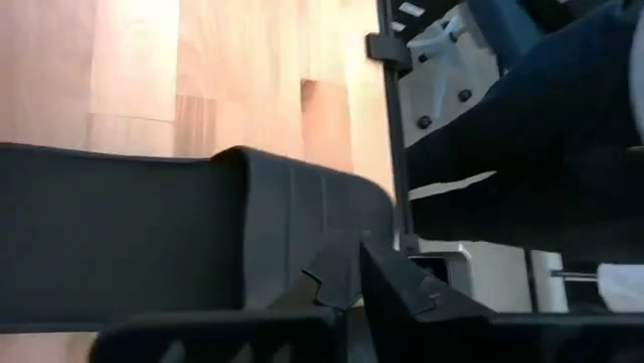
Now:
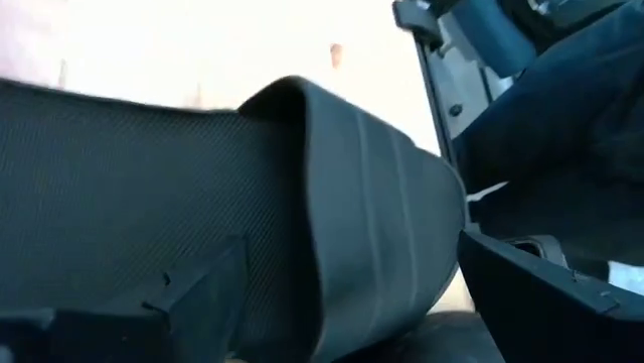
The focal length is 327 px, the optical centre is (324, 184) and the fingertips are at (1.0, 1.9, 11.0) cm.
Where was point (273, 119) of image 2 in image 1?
[235, 168]
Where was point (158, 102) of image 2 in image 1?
[155, 154]
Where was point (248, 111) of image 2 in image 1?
[215, 161]
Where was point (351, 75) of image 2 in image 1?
[318, 108]
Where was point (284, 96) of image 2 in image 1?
[234, 157]
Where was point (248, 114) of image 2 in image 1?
[216, 162]
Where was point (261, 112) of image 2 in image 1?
[223, 163]
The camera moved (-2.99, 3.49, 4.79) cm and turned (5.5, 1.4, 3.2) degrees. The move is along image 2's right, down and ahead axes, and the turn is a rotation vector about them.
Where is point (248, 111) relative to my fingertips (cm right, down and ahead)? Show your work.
Same point in image 1: (215, 161)
Lens distortion: small
With the camera's turn undone = (215, 161) rotated by (-5.5, -1.4, -3.2) degrees = (206, 199)
Parallax in y = 199 − 111 = 88 px
Pixels from centre = 199 − 184 = 15 px
Depth = (focal length × move down − pixels from centre × move ahead) ÷ parallax = (327 × 3.49 − 15 × 4.79) ÷ 88 = (1141.23 − 71.85) ÷ 88 = 1069.38 ÷ 88 = 12.2 cm
Right of the camera = (x − centre x) × depth ÷ focal length = (248 − 324) × 12.2 ÷ 327 = -2.8 cm
Down from the camera = (y − centre y) × depth ÷ focal length = (111 − 184) × 12.2 ÷ 327 = -2.7 cm
Offset = (right, down, depth) − fingertips = (-2.8, -2.7, 12.2) − (1.0, 1.9, 11.0) = (-3.8, -4.6, 1.2) cm
Between the fingers? no
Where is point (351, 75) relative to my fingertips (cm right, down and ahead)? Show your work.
Same point in image 1: (318, 108)
Lens distortion: small
With the camera's turn undone = (318, 108) rotated by (-5.5, -1.4, -3.2) degrees = (307, 141)
Parallax in y = 141 − 75 = 66 px
Pixels from centre = 141 − 184 = -43 px
Depth = (focal length × move down − pixels from centre × move ahead) ÷ parallax = (327 × 3.49 − (-43) × 4.79) ÷ 66 = (1141.23 − (-205.97)) ÷ 66 = 1347.2 ÷ 66 = 20.4 cm
Right of the camera = (x − centre x) × depth ÷ focal length = (351 − 324) × 20.4 ÷ 327 = 1.7 cm
Down from the camera = (y − centre y) × depth ÷ focal length = (75 − 184) × 20.4 ÷ 327 = -6.8 cm
Offset = (right, down, depth) − fingertips = (1.7, -6.8, 20.4) − (1.0, 1.9, 11.0) = (0.7, -8.7, 9.4) cm
Between the fingers? no
